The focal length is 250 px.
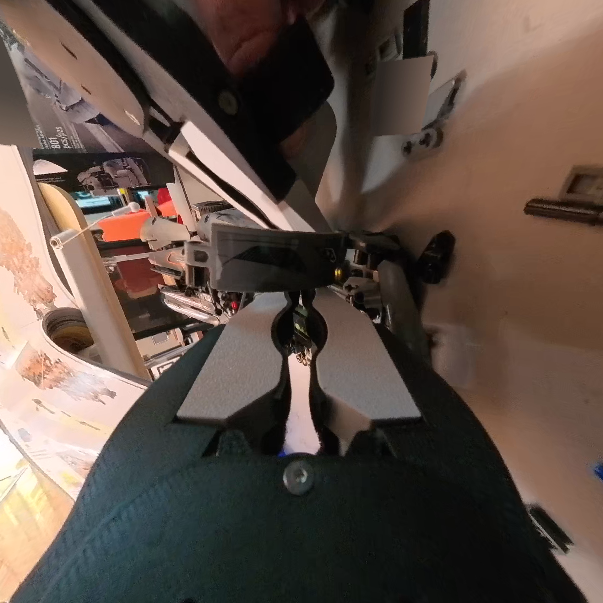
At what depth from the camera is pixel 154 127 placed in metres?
0.110

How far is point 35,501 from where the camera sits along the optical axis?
10.286ft

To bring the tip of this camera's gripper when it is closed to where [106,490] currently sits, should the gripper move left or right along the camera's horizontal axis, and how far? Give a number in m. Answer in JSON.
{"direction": "left", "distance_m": 0.039}

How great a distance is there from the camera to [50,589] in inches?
1.53

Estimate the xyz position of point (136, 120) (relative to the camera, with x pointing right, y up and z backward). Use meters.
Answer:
(-0.065, 0.071, -0.099)

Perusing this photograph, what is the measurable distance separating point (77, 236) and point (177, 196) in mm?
300

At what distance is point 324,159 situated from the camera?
0.123 m

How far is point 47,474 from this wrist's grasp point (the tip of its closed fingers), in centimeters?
58.1

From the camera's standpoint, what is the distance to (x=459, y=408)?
66 millimetres

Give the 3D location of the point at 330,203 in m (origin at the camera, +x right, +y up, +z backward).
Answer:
(0.018, 0.062, -0.159)

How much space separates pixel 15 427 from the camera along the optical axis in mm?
387

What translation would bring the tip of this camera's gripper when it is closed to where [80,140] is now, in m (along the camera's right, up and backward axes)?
(-0.342, 0.234, -0.240)

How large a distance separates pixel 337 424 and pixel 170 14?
113 millimetres

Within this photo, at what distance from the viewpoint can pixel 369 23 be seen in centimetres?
10.5

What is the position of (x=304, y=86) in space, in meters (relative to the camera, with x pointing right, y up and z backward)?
(0.001, 0.075, -0.088)

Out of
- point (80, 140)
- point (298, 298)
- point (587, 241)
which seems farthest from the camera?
point (80, 140)

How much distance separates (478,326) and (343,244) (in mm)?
67

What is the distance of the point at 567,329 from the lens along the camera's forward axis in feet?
0.277

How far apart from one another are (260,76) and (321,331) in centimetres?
9.0

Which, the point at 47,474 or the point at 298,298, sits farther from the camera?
the point at 47,474

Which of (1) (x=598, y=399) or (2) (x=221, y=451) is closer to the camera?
(2) (x=221, y=451)

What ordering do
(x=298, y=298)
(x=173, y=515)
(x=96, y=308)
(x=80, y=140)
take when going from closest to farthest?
(x=173, y=515) < (x=298, y=298) < (x=96, y=308) < (x=80, y=140)

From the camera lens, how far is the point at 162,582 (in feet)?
0.124

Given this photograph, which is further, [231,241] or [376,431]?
[231,241]

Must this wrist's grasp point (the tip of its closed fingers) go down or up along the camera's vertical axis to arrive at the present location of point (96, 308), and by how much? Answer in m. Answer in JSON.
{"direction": "down", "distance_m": 0.023}

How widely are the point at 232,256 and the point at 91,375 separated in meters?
0.246

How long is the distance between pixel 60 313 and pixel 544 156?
1.236 ft
